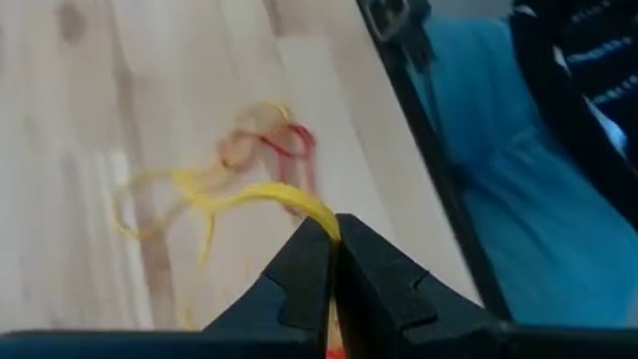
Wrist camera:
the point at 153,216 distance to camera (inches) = 12
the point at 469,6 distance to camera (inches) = 72
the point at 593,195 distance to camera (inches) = 23
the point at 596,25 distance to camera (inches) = 23
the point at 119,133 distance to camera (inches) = 12
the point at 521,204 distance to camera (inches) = 23
